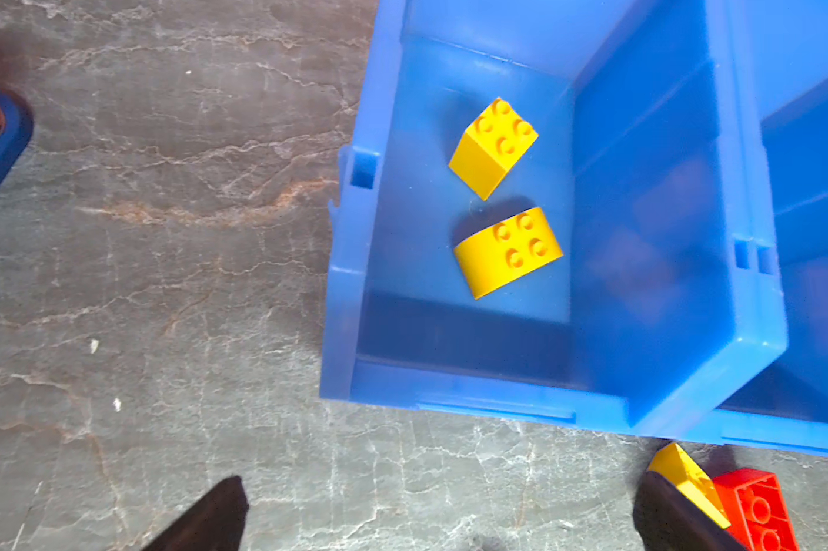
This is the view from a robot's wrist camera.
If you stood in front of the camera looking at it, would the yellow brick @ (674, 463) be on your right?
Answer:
no
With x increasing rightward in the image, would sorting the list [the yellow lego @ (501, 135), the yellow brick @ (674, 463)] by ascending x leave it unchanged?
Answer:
yes
